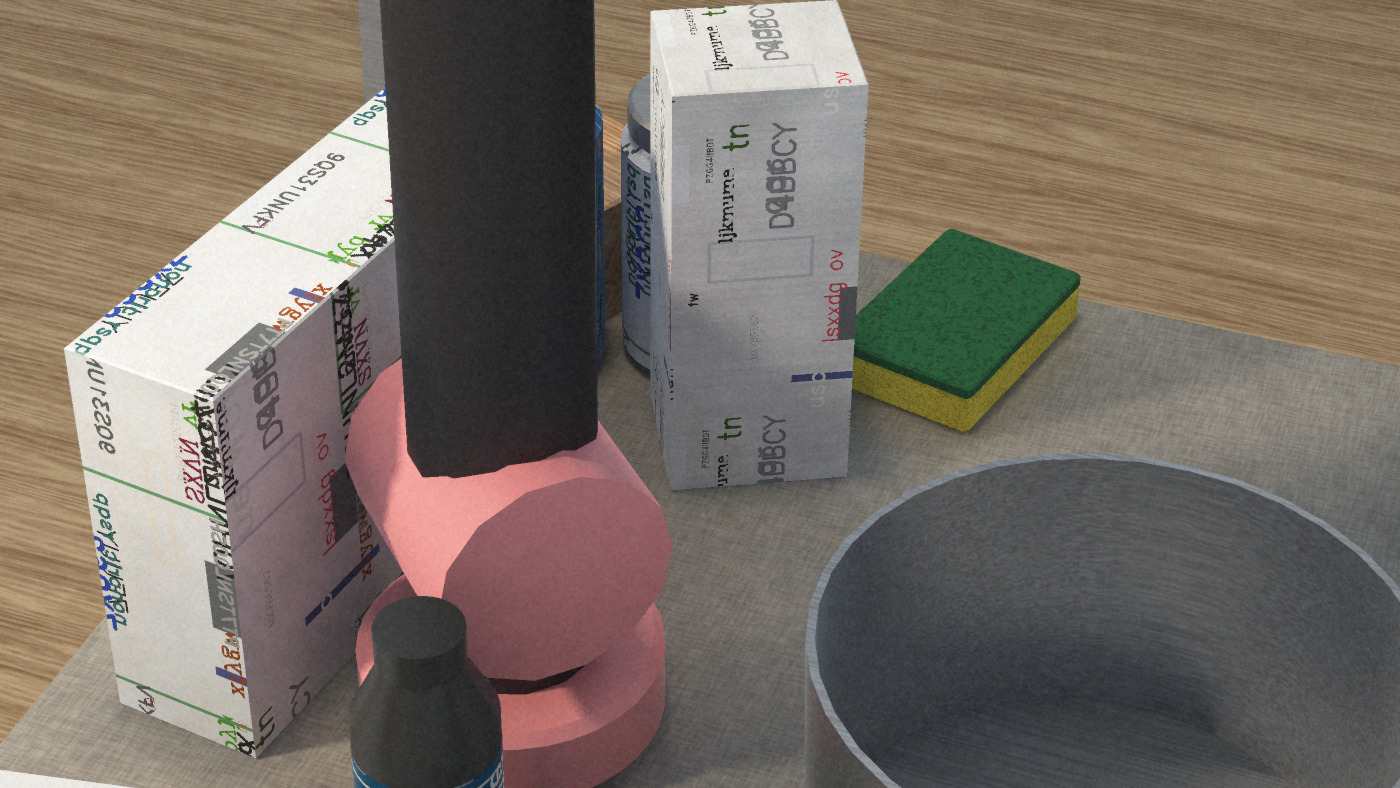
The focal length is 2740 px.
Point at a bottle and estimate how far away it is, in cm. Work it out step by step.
Position in the image: (424, 705)
Opposite edges: (356, 692), (496, 692)
Apparent size = 496 - 356 = 140 px
Physical size ≈ 4.5 cm
Distance from the camera = focal length × physical size / apparent size = 2740 × 4.5 / 140 = 88.1 cm
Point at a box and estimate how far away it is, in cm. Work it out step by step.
Position in the image: (754, 240)
Opposite edges: (651, 245), (859, 245)
Apparent size = 859 - 651 = 208 px
Physical size ≈ 8.5 cm
Distance from the camera = focal length × physical size / apparent size = 2740 × 8.5 / 208 = 112.0 cm
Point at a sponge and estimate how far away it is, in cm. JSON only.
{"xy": [960, 328], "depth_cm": 116.7}
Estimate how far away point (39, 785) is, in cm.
92.4
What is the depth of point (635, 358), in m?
1.176
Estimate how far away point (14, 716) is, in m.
2.275
